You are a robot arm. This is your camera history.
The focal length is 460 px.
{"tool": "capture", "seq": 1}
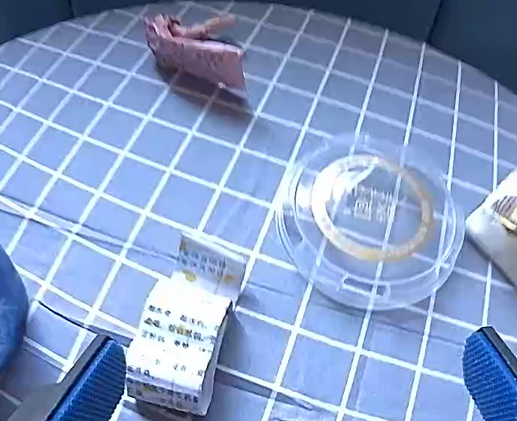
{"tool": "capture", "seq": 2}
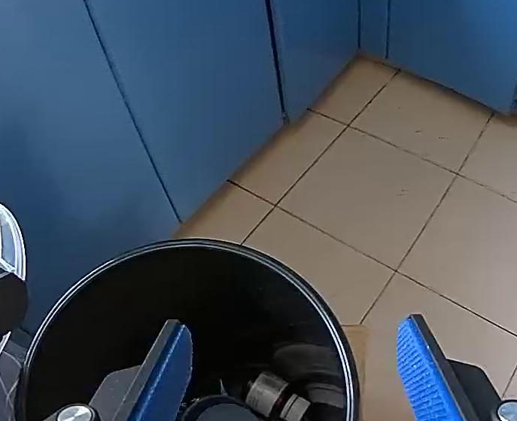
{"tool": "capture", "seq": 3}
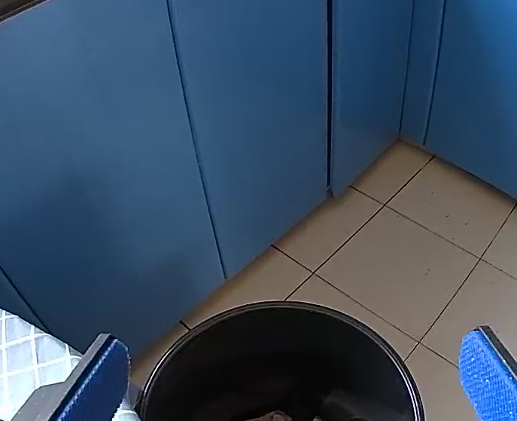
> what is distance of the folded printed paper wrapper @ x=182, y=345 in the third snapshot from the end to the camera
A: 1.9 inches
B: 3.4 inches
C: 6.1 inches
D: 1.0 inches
C
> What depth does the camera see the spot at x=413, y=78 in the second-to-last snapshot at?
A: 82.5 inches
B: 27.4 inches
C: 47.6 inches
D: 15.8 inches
C
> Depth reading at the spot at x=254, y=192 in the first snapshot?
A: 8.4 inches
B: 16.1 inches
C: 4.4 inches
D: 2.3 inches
A
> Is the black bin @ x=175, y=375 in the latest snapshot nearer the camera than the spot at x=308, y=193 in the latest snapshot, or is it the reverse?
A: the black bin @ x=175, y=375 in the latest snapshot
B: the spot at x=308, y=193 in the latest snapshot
A
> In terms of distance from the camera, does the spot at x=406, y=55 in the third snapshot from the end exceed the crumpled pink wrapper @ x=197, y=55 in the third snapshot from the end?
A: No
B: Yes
B
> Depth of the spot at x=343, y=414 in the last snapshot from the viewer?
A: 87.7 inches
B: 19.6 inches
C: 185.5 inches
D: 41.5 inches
B
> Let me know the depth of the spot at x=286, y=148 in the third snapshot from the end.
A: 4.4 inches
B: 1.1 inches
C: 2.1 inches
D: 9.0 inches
D
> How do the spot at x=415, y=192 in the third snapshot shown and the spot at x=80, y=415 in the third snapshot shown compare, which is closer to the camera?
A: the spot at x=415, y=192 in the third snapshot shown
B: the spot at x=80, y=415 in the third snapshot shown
B
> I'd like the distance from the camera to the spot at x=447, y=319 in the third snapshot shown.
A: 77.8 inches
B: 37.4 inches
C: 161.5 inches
B
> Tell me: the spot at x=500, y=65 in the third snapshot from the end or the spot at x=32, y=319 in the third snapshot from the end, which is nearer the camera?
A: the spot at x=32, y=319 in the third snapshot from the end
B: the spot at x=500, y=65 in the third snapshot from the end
A
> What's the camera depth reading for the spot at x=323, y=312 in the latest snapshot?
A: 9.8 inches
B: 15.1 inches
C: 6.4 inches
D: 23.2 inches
B
